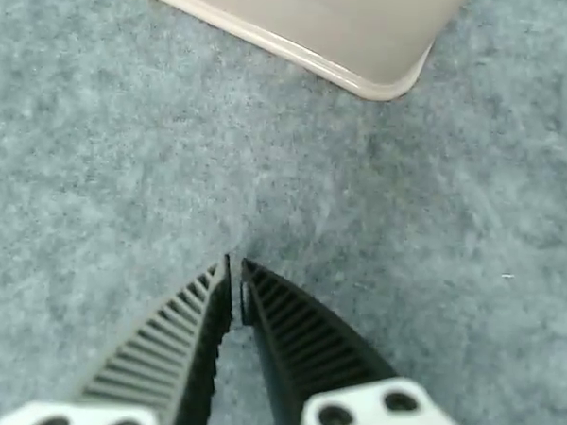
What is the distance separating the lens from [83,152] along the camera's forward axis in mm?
155

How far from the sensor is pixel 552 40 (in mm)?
177

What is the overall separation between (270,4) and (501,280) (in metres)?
0.131

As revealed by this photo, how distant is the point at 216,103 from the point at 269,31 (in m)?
0.034

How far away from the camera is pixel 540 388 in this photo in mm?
159

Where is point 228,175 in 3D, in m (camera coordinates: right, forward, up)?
(-0.021, 0.159, 0.014)

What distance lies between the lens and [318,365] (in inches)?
3.52

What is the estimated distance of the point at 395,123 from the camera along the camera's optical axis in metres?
0.167

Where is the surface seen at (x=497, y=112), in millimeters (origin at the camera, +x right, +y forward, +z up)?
(84, 171, 39)

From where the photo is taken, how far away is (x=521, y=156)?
6.70 inches

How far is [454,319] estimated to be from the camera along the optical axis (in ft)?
0.523

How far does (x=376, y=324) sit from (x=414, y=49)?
3.70 inches

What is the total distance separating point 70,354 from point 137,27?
0.121 m

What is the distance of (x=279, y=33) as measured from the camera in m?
0.161
